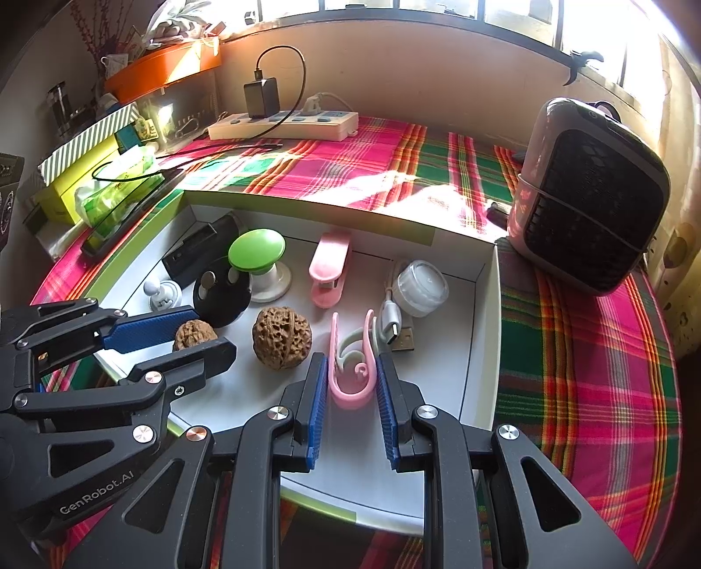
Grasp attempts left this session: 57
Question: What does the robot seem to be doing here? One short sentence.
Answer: It seems to be picking small objects out of a shallow white box.

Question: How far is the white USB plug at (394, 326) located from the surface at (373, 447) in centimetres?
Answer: I get 5.8 cm.

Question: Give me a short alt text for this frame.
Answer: Robot grippers over a box of small items

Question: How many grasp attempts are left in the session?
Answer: 57 grasp attempts

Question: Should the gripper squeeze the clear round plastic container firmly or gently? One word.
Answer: Gently

